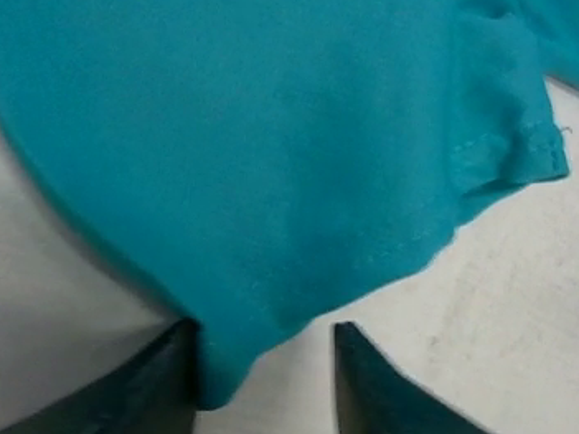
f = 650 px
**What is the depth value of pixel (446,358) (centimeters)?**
19.7

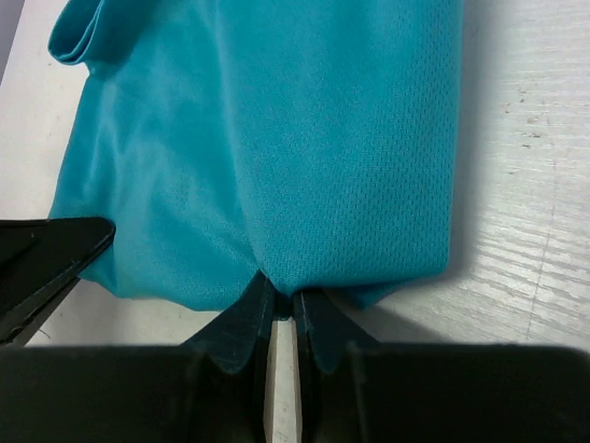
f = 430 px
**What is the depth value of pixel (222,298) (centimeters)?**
16.7

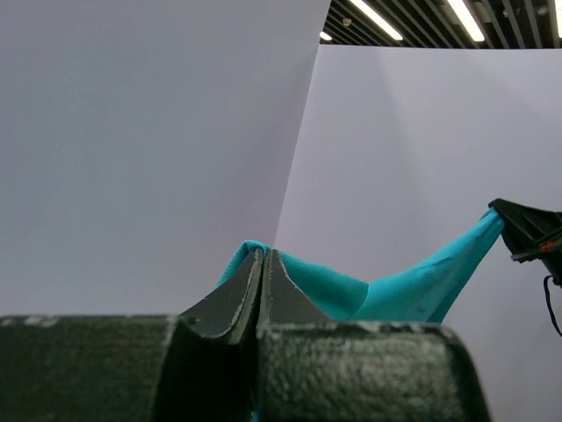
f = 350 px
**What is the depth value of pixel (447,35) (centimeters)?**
309.5

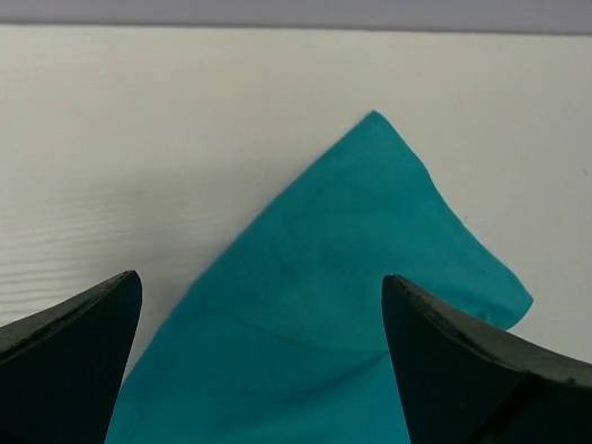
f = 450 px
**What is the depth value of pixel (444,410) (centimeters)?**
9.6

